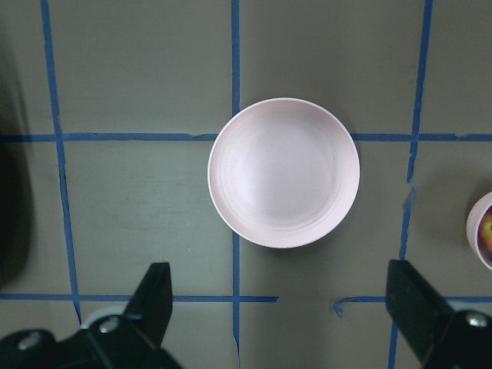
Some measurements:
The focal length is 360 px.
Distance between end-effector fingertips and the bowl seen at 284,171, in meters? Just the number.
0.333
